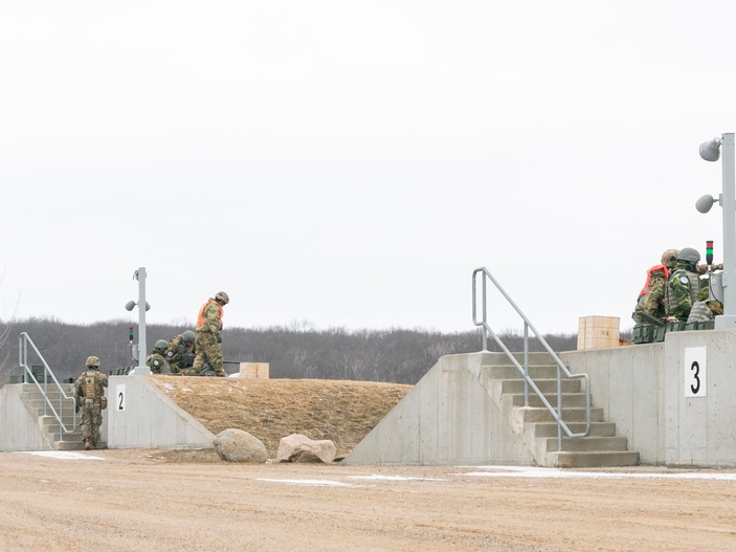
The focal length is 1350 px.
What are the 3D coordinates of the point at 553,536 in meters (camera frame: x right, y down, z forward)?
(1.04, 1.46, 7.55)

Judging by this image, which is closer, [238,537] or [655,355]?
[238,537]

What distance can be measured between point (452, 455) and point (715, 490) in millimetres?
8366

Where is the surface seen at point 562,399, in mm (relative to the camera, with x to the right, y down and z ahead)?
(2566, 1629, 17747)

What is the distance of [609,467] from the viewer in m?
16.1

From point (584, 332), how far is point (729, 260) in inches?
146

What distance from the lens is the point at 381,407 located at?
29.7 m

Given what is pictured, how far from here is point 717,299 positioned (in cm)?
1698

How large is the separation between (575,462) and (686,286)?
289 centimetres

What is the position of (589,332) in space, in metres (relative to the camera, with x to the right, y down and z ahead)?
(3.13, 0.80, 18.98)

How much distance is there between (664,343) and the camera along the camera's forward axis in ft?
53.5

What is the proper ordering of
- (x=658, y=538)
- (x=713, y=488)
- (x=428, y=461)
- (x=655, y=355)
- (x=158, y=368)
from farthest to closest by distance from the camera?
(x=158, y=368), (x=428, y=461), (x=655, y=355), (x=713, y=488), (x=658, y=538)

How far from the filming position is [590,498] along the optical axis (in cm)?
1028

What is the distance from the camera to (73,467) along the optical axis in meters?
18.9

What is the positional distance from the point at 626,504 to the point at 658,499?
53 centimetres

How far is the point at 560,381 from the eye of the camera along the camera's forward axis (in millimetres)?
17296

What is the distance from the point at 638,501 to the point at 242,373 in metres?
21.3

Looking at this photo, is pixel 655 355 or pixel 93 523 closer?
pixel 93 523

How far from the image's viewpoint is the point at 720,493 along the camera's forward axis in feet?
34.4

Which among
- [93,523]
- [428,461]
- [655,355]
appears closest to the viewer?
[93,523]

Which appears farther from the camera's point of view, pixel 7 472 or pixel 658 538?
pixel 7 472

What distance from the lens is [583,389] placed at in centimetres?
1800

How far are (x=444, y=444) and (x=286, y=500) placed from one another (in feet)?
28.5
